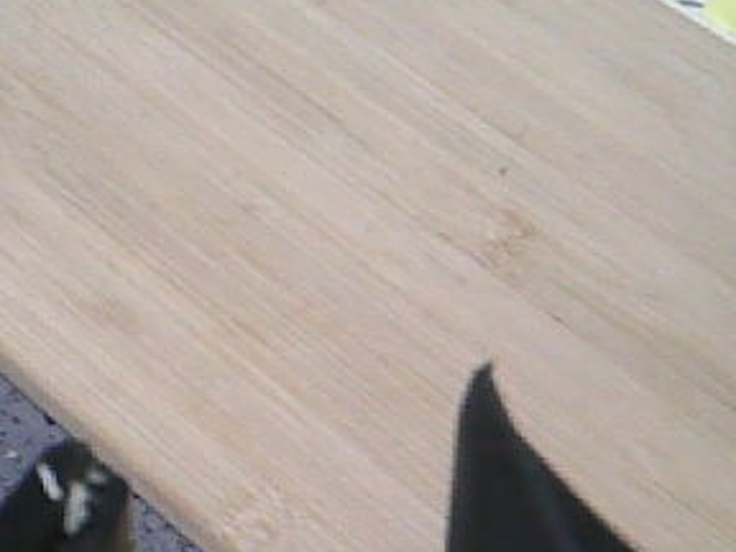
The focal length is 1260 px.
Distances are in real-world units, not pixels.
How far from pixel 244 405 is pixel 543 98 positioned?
0.469 feet

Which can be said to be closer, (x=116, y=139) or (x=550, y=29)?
(x=116, y=139)

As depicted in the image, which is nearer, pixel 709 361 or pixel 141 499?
pixel 141 499

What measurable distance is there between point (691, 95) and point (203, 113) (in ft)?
0.510

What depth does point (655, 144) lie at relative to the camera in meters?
0.394

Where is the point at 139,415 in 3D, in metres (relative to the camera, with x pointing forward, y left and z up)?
(0.320, 0.058, -0.036)

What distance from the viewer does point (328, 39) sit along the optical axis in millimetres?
396

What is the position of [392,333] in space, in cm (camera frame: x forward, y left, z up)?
(34.4, -0.6, -1.5)

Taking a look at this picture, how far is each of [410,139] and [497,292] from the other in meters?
0.056

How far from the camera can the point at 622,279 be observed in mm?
366

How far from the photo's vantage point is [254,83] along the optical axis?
1.252 ft

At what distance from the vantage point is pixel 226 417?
0.324 m

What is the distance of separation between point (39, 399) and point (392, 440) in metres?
0.092

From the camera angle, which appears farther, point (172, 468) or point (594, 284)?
point (594, 284)

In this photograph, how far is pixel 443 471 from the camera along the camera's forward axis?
326 mm

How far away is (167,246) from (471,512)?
0.820 feet

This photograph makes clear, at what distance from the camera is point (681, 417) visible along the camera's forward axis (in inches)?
13.61

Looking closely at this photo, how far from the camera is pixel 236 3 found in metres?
0.397

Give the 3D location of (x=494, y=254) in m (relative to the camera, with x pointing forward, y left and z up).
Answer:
(0.363, -0.036, 0.006)

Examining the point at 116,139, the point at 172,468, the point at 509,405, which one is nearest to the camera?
the point at 172,468

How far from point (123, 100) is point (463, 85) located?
0.106 meters

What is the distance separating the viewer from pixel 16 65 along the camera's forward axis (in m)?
0.370

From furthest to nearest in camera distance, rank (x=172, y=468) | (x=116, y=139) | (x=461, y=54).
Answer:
(x=461, y=54) → (x=116, y=139) → (x=172, y=468)
